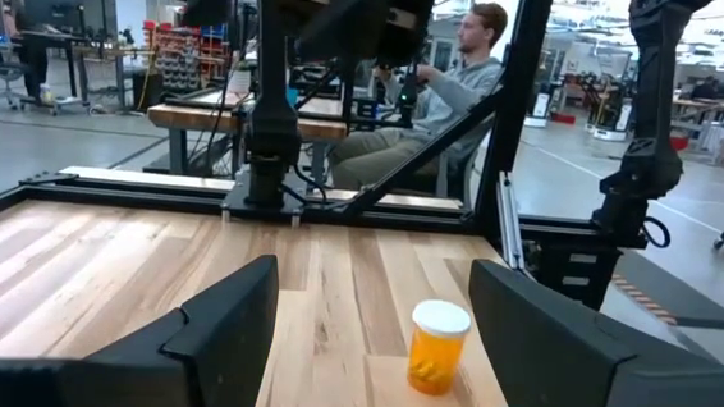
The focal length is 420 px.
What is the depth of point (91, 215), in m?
0.615
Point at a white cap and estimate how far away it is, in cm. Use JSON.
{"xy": [440, 318], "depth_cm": 33.9}
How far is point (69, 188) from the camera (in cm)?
66.2
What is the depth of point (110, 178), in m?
0.733
